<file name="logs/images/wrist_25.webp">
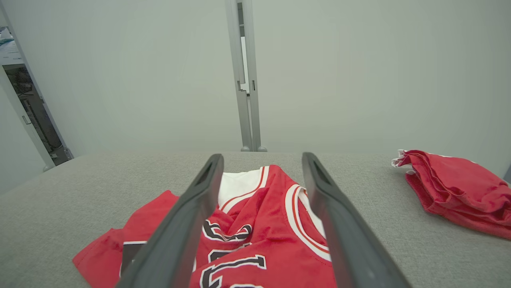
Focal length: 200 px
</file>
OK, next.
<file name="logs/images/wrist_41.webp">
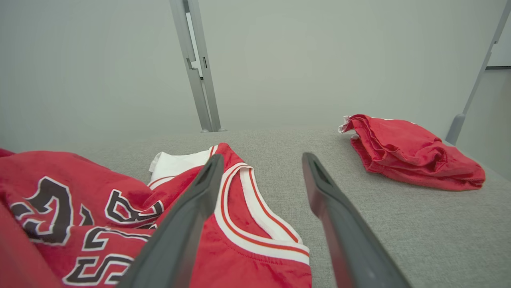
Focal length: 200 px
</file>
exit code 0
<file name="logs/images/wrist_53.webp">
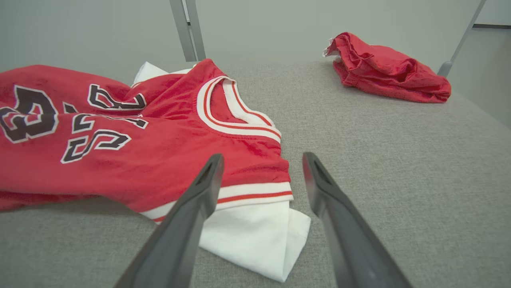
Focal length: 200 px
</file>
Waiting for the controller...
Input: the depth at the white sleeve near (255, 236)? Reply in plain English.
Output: Roughly 0.147 metres.
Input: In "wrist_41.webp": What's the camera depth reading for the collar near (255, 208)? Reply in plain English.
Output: Close to 0.239 metres.
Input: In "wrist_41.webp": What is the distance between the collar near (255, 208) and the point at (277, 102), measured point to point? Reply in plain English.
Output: Roughly 0.550 metres in a straight line.
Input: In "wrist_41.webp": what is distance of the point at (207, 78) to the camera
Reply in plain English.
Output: I'd estimate 0.693 metres.
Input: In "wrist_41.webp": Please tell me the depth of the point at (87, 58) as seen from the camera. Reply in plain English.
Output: Approximately 0.658 metres.
